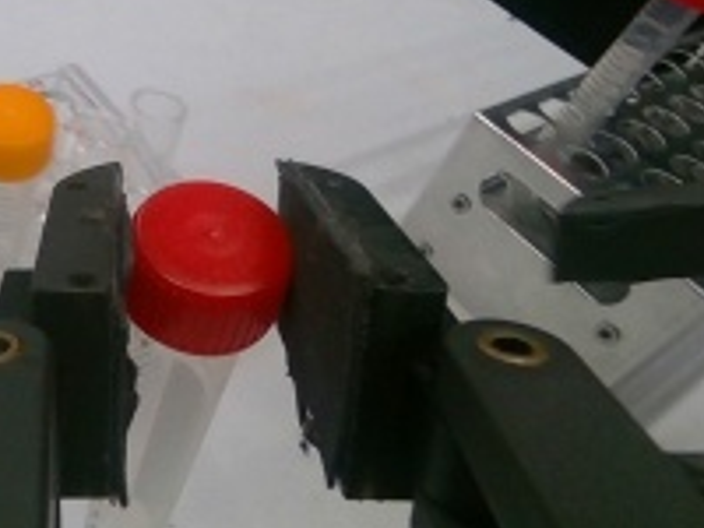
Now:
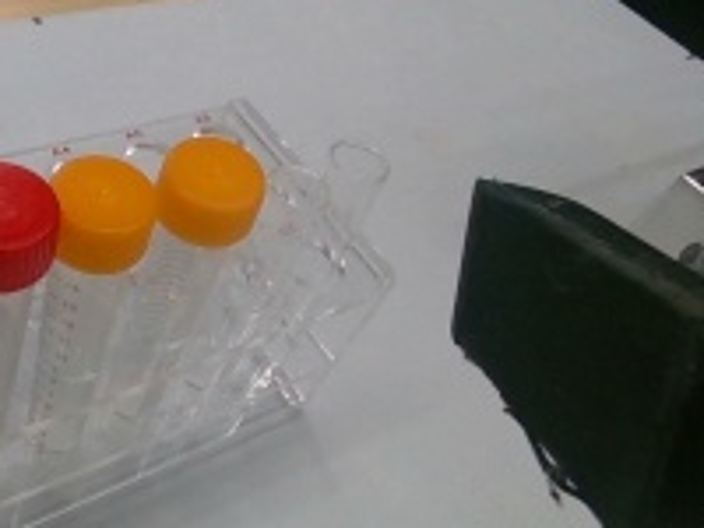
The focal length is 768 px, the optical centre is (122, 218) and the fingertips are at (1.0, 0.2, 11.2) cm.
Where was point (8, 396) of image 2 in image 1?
out of view
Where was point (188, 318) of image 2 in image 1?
[15, 259]
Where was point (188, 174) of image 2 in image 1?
out of view
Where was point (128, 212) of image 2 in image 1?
out of view
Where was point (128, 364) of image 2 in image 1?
out of view
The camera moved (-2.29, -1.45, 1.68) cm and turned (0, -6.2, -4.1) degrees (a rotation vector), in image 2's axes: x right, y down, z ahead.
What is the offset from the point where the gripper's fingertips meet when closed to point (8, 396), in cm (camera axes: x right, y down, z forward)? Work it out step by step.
Same point in image 1: out of view, so can't triangulate
Estimated depth ≈ 16.5 cm
Right of the camera = (x - centre x) × depth / focal length = (8 - 122) × 16.5 / 768 = -2.4 cm
Down from the camera = (y - centre y) × depth / focal length = (396 - 218) × 16.5 / 768 = 3.8 cm
Offset = (right, down, depth) - fingertips = (-2.4, 3.8, 16.5) - (1.0, 0.2, 11.2) = (-3.4, 3.6, 5.3) cm
Between the fingers? no
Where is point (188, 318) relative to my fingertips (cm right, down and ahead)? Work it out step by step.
Same point in image 1: (15, 259)
Lens distortion: small
Corrected for the turn = (15, 259) rotated by (0, 6.2, 4.1) degrees = (96, 254)
Shift in x = 96 - 188 = -92 px
Pixels from centre = 96 - 122 = -26 px
Depth = (focal length × move right - pixels from centre × move ahead) / shift = (768 × (-2.29) - (-26) × 1.68) / (-92) = (-1758.72 - (-43.68)) / (-92) = -1715.04 / (-92) = 18.6 cm
Right of the camera = (x - centre x) × depth / focal length = (188 - 122) × 18.6 / 768 = 1.6 cm
Down from the camera = (y - centre y) × depth / focal length = (318 - 218) × 18.6 / 768 = 2.4 cm
Offset = (right, down, depth) - fingertips = (1.6, 2.4, 18.6) - (1.0, 0.2, 11.2) = (0.6, 2.2, 7.4) cm
Between the fingers? no
